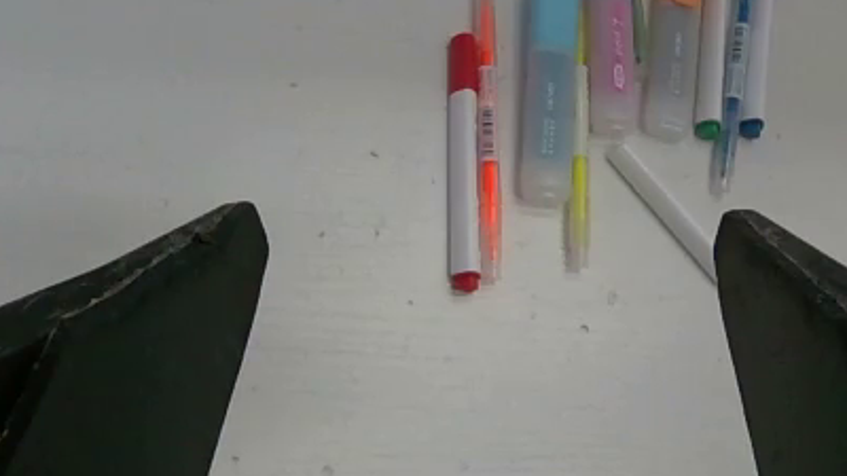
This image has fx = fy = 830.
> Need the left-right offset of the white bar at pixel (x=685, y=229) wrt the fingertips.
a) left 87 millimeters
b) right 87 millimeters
b
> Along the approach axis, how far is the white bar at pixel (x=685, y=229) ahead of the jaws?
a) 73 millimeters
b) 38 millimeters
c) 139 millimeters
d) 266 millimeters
c
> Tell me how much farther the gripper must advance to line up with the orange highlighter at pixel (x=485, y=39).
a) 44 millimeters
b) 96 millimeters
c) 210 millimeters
c
